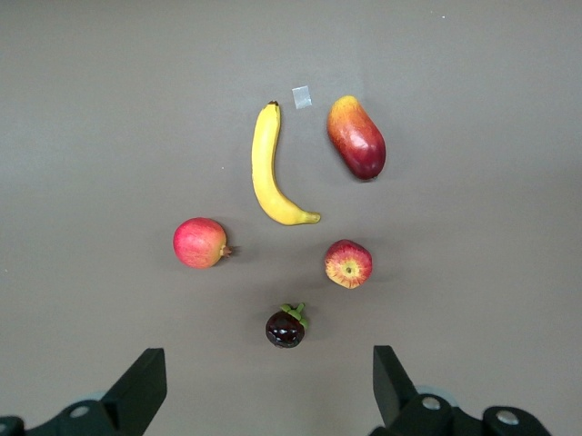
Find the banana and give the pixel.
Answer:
[269,173]

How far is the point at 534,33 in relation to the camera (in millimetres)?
496

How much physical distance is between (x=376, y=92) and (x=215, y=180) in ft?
0.921

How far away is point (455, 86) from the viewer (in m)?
0.514

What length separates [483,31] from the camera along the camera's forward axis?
49.9 centimetres

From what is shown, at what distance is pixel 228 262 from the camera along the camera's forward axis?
0.580m

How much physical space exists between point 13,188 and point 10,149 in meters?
0.063

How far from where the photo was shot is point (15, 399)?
0.651m

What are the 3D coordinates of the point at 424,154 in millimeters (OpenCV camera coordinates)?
(198, -102, 533)

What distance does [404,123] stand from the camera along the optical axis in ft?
1.728

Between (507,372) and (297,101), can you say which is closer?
(297,101)

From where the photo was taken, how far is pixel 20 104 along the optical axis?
1.810ft

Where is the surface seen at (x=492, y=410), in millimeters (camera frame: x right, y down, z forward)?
(60, 56, 105)

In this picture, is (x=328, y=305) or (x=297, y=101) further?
(x=328, y=305)

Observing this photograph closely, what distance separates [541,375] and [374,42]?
1.975 feet

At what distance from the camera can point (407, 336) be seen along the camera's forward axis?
0.585 m

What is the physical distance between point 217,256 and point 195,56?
30.2cm
